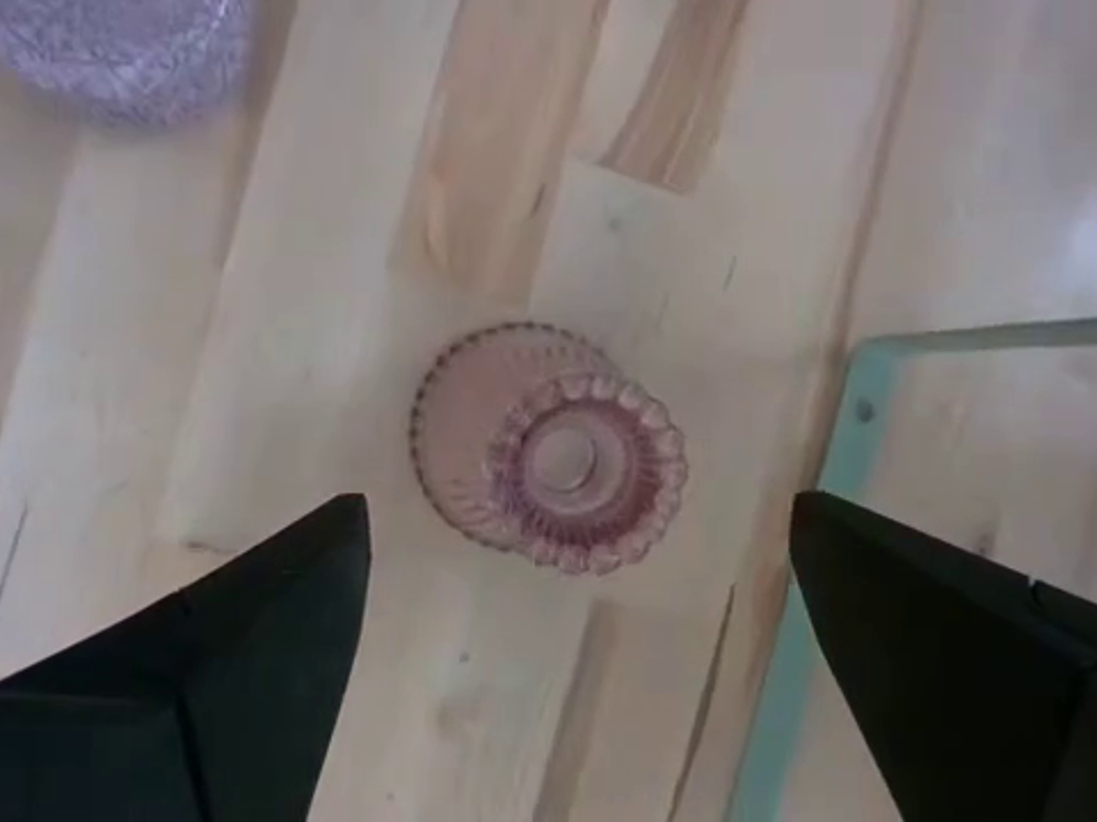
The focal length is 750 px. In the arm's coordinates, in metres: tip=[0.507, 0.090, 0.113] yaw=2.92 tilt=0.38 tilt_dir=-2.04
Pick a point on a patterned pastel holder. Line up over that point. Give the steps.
Patterned pastel holder: at (545, 441)
Spot straight below the gripper: (564, 503)
Error right in the image ~ -0.004 m
Error up in the image ~ 0.012 m
Image right, in the arm's axes = (cos(yaw), sin(yaw)) = (cos(2.92), sin(2.92)) = (-0.976, 0.220)
Image up, in the arm's axes = (-sin(yaw), cos(yaw)) = (-0.220, -0.976)
Move = error right * image right + error up * image up = -0.004 * (-0.976, 0.220) + 0.012 * (-0.220, -0.976) = (0.001, -0.013) m
Goal = tip + move = (0.507, 0.090) + (0.001, -0.013) = (0.508, 0.077) m
Distance to move = sqrt(0.001**2 + (-0.013)**2) = 0.013 m
Lined up before moving (within 0.02 m)? 0.013 < 0.02, so yes
